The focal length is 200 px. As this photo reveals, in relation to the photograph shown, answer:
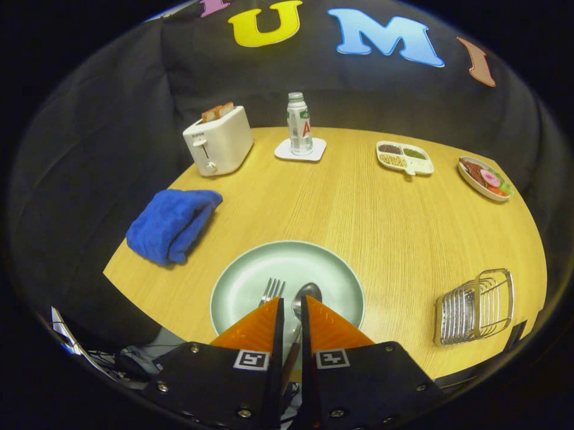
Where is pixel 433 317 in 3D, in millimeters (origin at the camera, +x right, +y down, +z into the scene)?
(201, 160, 175)

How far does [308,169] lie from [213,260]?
1.067ft

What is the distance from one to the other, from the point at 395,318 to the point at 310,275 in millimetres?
140

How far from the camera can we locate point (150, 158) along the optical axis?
2.397ft

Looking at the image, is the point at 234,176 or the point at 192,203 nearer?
the point at 192,203

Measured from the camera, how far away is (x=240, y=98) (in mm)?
680

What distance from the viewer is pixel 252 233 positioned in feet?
1.128

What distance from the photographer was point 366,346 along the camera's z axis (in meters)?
0.064

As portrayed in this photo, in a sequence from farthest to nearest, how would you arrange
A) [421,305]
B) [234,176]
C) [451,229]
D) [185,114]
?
1. [185,114]
2. [234,176]
3. [451,229]
4. [421,305]

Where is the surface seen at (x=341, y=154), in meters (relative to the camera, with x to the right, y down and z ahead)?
(0.151, -0.196, 0.516)

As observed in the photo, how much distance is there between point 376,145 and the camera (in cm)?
51.0

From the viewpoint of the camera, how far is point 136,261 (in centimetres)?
33.3

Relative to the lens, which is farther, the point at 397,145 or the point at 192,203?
the point at 397,145

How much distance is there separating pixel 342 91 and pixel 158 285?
83.8 centimetres

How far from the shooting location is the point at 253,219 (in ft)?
1.209

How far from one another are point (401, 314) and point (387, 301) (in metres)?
0.030

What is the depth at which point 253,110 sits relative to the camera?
0.721m
